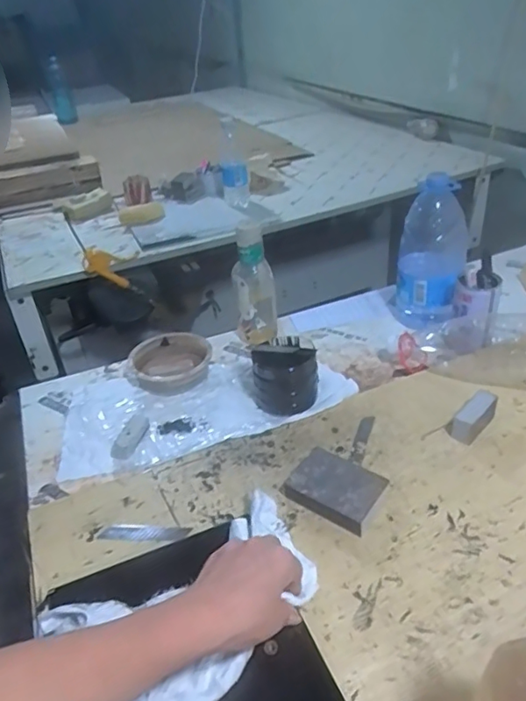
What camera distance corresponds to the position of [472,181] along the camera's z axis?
1.613 m

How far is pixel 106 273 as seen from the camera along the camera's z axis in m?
1.275

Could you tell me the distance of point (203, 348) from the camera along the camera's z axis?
3.011 ft

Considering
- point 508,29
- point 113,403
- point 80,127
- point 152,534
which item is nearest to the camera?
point 152,534

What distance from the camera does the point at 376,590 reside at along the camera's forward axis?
54.2 cm

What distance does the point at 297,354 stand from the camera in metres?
0.765

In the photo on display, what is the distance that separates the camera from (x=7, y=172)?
179.3 centimetres

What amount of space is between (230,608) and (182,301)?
1468 mm

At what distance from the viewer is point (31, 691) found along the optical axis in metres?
0.317

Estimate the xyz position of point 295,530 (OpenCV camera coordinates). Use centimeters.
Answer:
(3.6, 20.0, 61.0)

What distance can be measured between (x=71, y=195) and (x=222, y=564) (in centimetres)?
150.0

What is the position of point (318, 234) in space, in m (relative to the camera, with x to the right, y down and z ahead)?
(0.195, -0.407, 1.930)

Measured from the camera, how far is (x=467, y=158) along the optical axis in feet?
5.410

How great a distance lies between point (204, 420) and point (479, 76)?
4.587ft

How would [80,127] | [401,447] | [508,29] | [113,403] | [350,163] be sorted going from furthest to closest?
1. [80,127]
2. [350,163]
3. [508,29]
4. [113,403]
5. [401,447]

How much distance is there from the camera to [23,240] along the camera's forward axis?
1466 mm

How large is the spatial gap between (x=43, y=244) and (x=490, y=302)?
3.653ft

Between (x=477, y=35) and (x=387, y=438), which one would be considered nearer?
(x=387, y=438)

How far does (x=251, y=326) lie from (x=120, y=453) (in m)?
0.312

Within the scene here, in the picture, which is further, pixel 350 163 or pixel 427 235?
pixel 350 163

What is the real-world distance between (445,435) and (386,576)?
22.6 centimetres

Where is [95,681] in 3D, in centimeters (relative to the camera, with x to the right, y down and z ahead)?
(-10.3, 20.3, 33.8)
